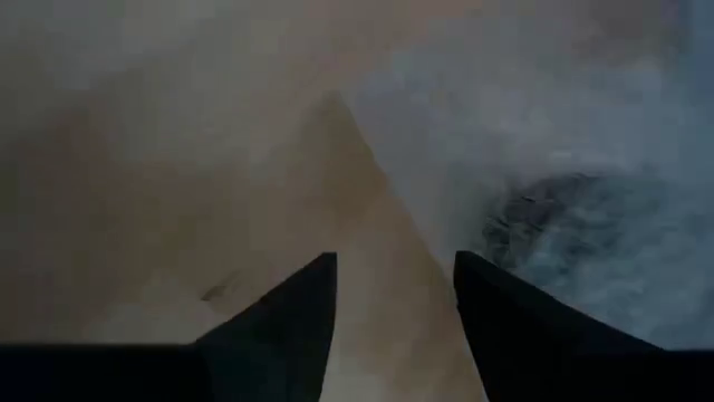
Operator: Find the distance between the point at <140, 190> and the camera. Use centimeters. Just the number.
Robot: 9.6
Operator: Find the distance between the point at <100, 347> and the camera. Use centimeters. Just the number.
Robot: 3.3
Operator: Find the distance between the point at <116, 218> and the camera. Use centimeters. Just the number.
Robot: 9.3
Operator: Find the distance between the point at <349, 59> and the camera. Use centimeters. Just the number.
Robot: 13.8
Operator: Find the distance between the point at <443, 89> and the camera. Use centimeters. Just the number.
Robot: 18.0
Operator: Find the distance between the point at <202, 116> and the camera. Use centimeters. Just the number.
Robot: 10.4
